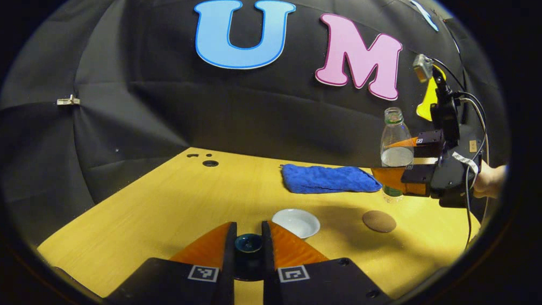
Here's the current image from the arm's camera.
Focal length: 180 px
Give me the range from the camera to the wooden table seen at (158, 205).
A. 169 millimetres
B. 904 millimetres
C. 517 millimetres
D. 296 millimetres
D.

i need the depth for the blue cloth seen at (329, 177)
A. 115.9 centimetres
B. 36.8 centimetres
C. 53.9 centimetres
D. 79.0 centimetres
C.

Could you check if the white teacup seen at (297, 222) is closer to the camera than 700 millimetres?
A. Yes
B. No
A.

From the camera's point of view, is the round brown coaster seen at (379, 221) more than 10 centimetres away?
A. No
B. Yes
B.

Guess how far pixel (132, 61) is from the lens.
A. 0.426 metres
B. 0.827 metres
A.

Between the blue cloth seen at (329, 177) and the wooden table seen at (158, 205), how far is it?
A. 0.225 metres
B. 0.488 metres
B.

